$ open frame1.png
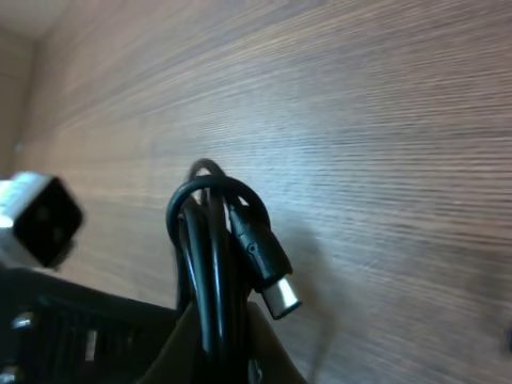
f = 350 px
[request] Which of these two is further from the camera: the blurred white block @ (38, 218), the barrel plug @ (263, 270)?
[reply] Looks like the blurred white block.
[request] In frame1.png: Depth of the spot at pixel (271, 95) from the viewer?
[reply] The spot at pixel (271, 95) sits about 0.262 m away.
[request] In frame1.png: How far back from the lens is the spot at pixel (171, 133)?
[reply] That's 0.343 m.
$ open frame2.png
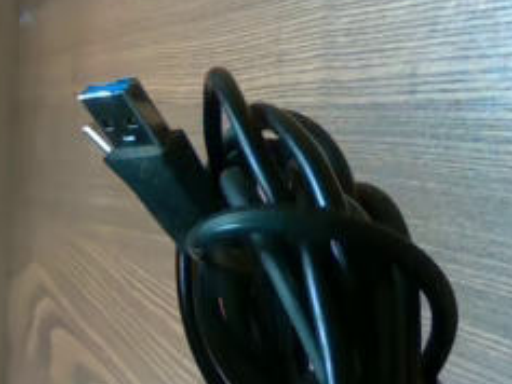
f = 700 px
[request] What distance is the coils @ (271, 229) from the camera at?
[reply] Roughly 0.094 m.
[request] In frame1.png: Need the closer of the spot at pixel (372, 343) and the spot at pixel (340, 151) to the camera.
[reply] Should be the spot at pixel (372, 343).
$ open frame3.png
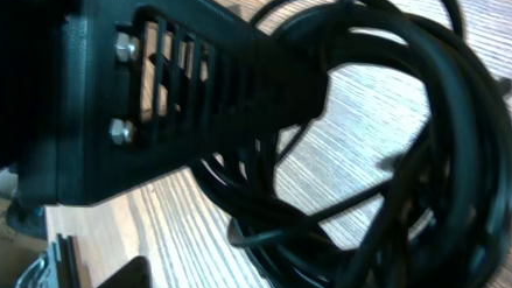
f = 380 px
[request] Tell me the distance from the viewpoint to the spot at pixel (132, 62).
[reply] Around 0.091 m.
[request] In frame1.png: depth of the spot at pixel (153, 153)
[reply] Maybe 0.360 m.
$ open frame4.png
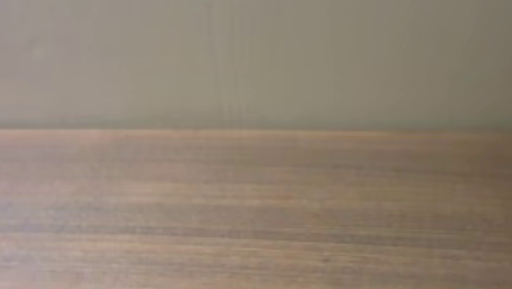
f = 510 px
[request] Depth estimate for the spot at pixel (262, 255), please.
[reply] The depth is 0.418 m.
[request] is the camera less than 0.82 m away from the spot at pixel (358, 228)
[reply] yep
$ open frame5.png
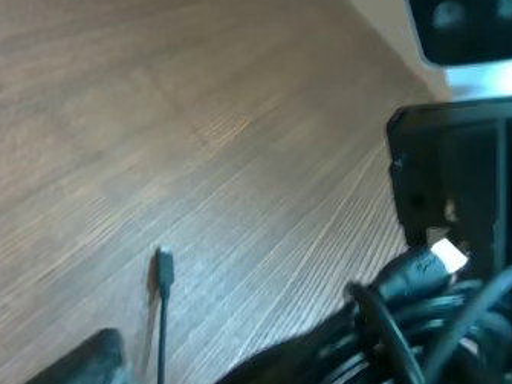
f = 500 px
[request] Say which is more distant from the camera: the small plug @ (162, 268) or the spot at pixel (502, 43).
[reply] It would be the small plug @ (162, 268).
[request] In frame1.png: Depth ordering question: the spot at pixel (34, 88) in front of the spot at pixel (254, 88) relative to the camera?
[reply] nope
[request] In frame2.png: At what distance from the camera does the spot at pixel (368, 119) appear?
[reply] 0.288 m from the camera.
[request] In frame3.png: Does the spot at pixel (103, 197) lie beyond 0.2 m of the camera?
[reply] nope
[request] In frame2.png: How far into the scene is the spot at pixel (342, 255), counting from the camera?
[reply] It's about 0.090 m away.
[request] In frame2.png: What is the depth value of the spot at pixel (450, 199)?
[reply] Roughly 0.247 m.
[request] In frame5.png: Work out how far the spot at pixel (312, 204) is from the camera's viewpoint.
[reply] That's 0.474 m.
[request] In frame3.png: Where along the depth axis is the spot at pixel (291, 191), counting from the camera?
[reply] 0.257 m, roughly.
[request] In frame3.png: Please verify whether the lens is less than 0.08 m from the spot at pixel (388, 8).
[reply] nope
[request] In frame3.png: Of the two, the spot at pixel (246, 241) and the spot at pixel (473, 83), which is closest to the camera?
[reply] The nearer one is the spot at pixel (473, 83).
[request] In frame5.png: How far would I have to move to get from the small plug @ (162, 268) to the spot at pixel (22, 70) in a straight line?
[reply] Approximately 0.174 m.
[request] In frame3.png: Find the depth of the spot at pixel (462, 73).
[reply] Depth: 0.088 m.
